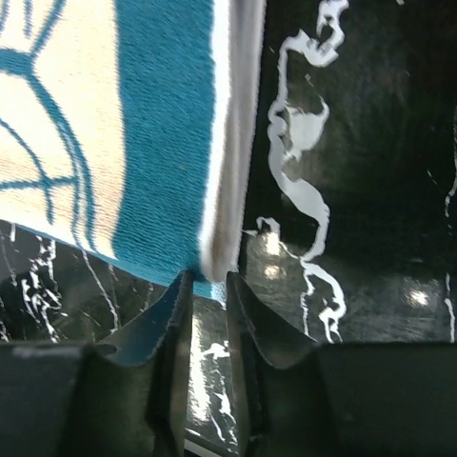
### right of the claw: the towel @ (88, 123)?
nope

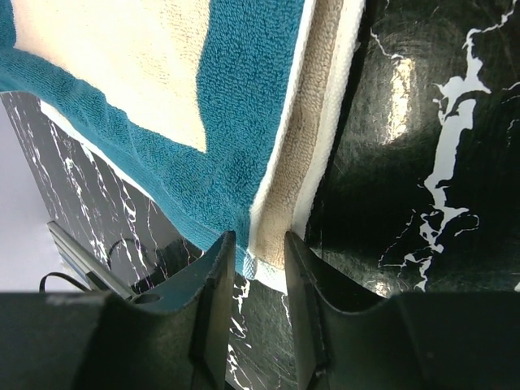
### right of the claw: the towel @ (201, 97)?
nope

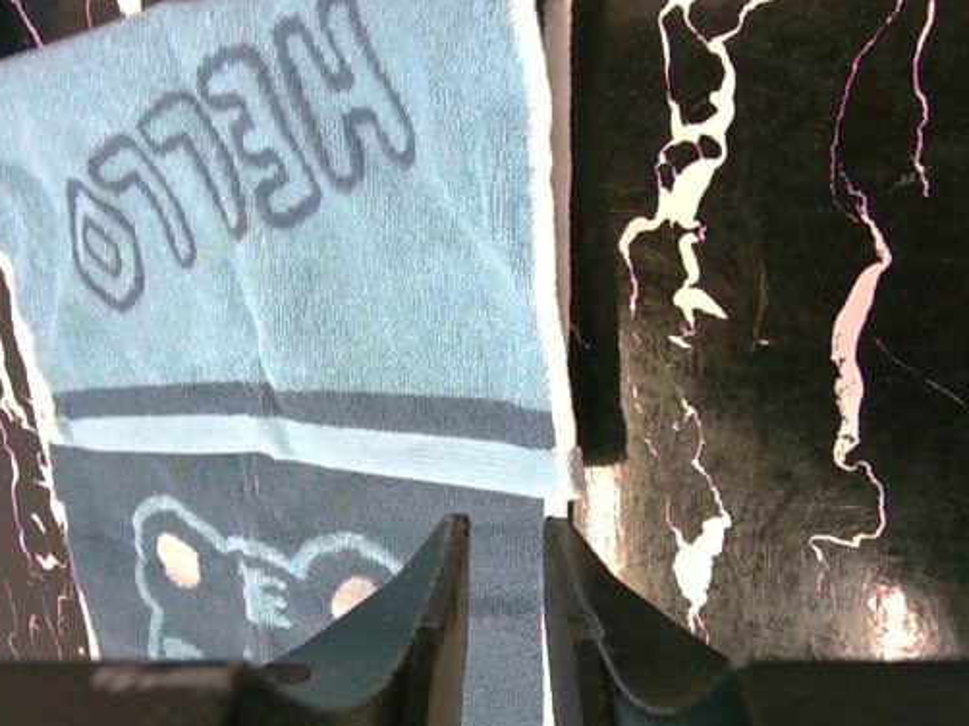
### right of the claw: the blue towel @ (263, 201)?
nope

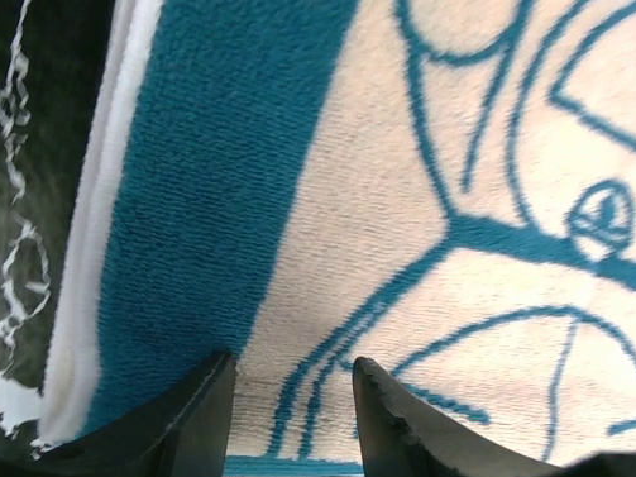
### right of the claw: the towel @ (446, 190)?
yep

